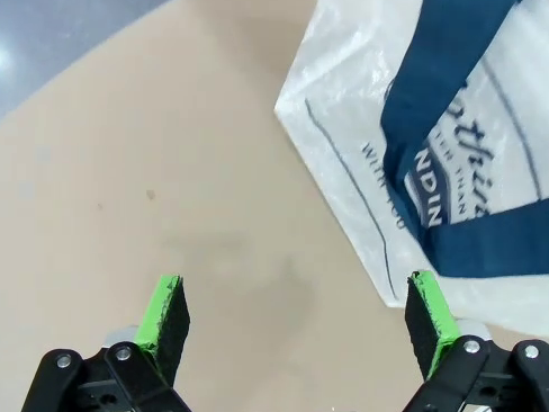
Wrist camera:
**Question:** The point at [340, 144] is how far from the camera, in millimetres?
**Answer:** 407 mm

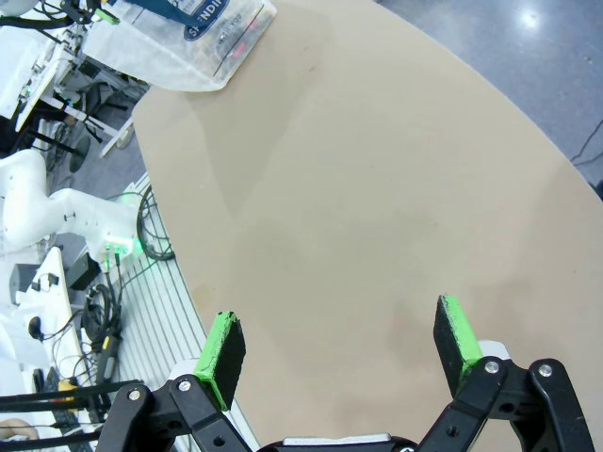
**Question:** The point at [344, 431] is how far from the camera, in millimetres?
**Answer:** 417 mm

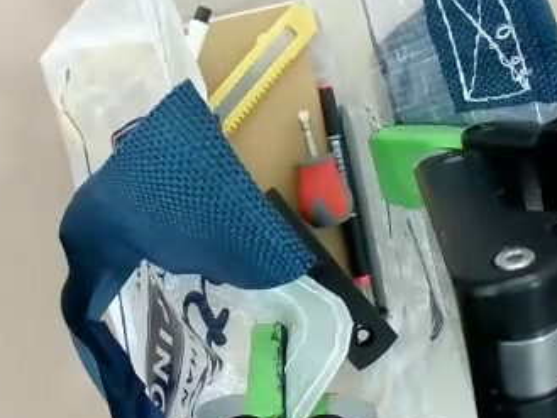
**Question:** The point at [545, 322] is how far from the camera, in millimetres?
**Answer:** 69 mm

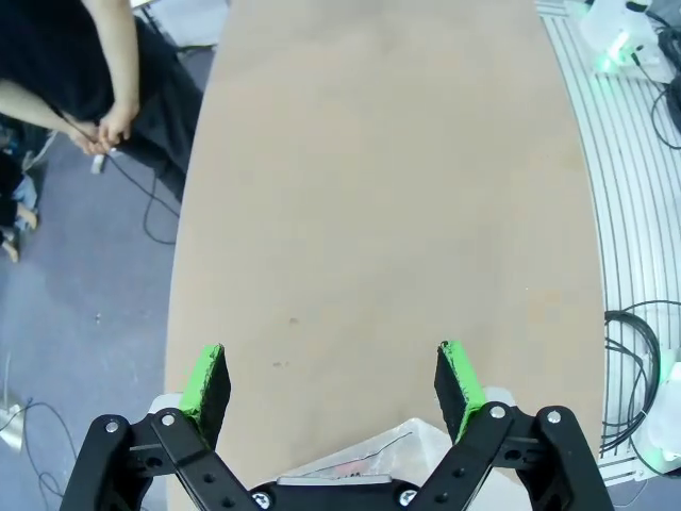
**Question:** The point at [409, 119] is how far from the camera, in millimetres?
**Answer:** 521 mm

